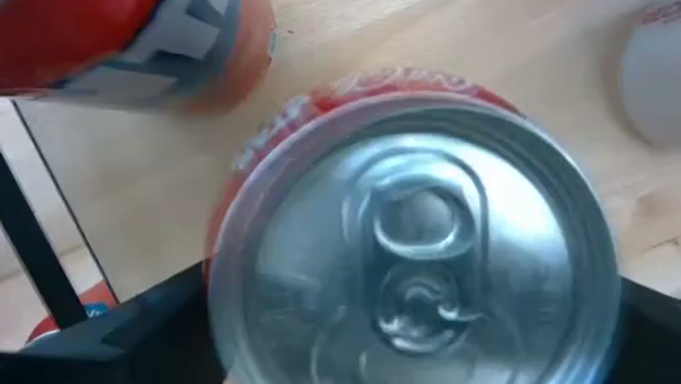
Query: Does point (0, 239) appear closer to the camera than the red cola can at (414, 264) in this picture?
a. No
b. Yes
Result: a. No
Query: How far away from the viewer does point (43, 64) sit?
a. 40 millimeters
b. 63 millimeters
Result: b. 63 millimeters
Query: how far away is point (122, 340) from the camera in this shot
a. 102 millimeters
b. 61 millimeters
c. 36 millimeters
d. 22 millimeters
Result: b. 61 millimeters
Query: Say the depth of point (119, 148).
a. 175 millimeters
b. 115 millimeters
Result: a. 175 millimeters
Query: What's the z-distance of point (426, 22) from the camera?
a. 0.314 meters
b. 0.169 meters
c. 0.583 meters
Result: b. 0.169 meters
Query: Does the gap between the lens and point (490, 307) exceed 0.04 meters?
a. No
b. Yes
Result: b. Yes
